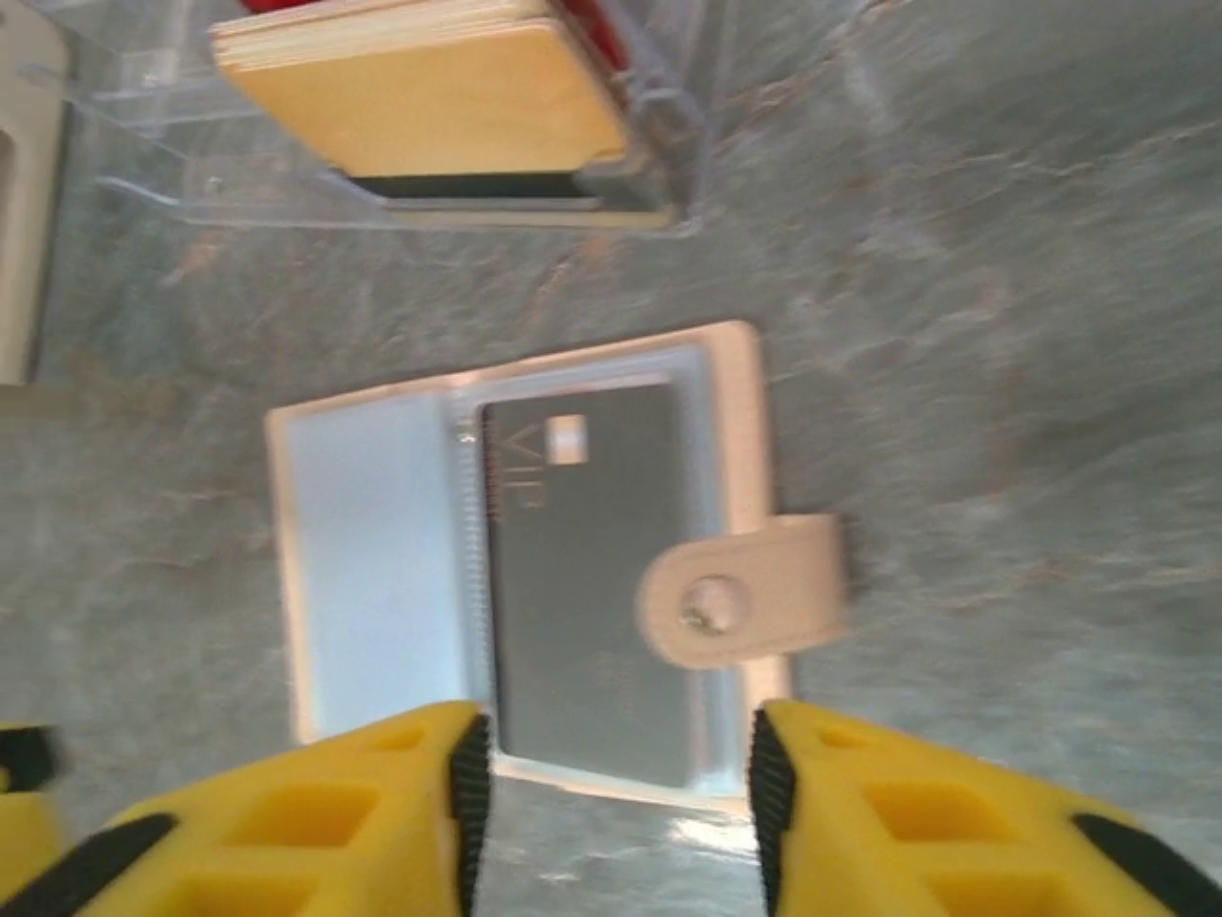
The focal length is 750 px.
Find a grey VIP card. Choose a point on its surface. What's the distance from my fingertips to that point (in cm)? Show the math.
Where the fingertips would meet: at (621, 733), depth: about 9.3 cm
Grey VIP card: at (583, 482), depth: about 16.9 cm
Forward = object depth - fingertip depth = 16.9 - 9.3 = 7.6 cm
Right of the fingertips: about -0.8 cm
Down from the fingertips: about -2.8 cm
Straight-line distance = sqrt(forward^2 + right^2 + down^2) = sqrt(7.6^2 + (-0.8)^2 + (-2.8)^2) = 8.1 cm
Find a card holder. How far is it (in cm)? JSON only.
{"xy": [396, 612], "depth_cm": 20.2}
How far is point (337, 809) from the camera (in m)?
0.07
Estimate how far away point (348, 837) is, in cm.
7.1
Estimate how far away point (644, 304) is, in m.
0.17
